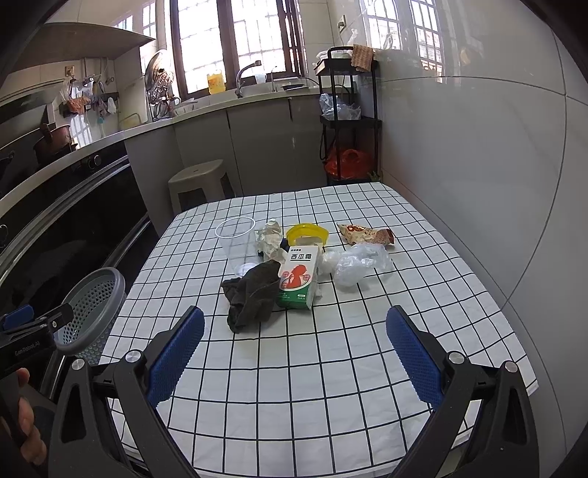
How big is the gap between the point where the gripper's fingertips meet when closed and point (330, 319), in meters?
0.19

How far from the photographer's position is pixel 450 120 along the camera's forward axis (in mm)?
397

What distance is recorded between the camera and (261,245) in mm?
384

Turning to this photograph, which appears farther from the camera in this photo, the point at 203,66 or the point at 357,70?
the point at 203,66

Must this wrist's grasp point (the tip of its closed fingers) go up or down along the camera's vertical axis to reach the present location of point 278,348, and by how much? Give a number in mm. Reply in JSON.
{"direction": "down", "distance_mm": 91}

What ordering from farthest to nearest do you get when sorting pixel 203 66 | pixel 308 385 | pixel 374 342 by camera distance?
pixel 203 66 → pixel 374 342 → pixel 308 385

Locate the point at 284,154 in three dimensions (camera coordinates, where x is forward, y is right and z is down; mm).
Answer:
(1232, -60, -564)

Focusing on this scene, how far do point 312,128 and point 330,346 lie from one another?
3.921 ft

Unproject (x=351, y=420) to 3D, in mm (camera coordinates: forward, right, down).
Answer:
(187, 61, 183)

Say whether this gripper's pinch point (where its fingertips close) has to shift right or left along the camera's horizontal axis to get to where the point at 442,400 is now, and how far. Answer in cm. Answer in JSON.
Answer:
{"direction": "right", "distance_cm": 4.2}

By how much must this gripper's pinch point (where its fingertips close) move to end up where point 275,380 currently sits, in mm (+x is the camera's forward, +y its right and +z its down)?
(111, -26, 120)

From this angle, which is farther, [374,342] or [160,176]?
[160,176]

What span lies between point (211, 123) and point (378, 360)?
1.35 metres

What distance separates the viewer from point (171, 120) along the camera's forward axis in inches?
40.20

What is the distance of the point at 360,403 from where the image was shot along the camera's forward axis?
0.20 meters

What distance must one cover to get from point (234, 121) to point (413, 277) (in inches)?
47.80

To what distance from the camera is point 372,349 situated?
10.16 inches

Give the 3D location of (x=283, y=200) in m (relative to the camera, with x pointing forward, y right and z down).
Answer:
(0.630, -0.035, -0.143)

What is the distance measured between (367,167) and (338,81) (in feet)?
1.88

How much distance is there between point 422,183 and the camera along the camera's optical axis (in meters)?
0.61

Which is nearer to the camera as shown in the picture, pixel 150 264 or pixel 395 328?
pixel 395 328

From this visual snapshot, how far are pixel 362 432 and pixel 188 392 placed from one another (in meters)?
0.22

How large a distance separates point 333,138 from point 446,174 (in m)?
0.83

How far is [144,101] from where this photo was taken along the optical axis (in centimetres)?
107.2

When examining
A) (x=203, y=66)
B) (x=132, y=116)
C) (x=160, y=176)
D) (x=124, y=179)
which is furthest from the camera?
(x=203, y=66)

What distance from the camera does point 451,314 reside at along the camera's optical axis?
0.27 metres

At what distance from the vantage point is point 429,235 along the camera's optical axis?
0.43 metres
